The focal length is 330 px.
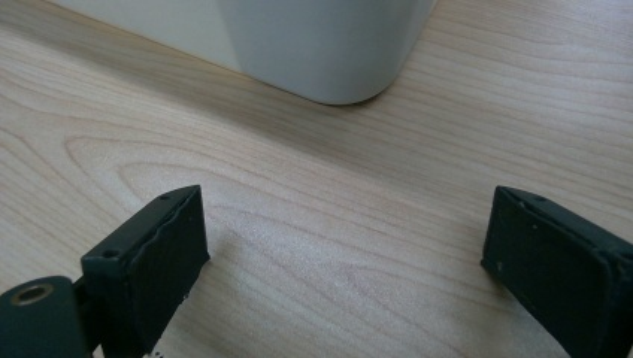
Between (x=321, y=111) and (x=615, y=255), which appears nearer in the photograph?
(x=615, y=255)

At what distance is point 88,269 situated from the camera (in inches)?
2.19

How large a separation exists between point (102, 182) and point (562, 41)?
197mm

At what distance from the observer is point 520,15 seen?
15.1 centimetres

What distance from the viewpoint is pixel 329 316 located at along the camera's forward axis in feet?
0.301

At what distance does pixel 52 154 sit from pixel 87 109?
2.3cm

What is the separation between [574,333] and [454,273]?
0.036 m

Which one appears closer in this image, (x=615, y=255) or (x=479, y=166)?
(x=615, y=255)

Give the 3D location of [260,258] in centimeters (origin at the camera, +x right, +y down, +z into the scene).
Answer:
(-1.7, 2.5, 10.0)

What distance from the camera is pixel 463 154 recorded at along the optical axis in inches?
4.55

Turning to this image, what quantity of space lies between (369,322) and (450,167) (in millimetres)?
59

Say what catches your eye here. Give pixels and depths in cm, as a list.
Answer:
- white tray (329, 45): 9.8 cm

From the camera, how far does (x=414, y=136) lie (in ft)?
0.394

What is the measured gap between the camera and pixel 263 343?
0.089m

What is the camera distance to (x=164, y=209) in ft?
0.237

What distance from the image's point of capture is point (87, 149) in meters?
0.123

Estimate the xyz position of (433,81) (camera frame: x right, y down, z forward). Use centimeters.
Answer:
(4.8, -4.0, 13.3)
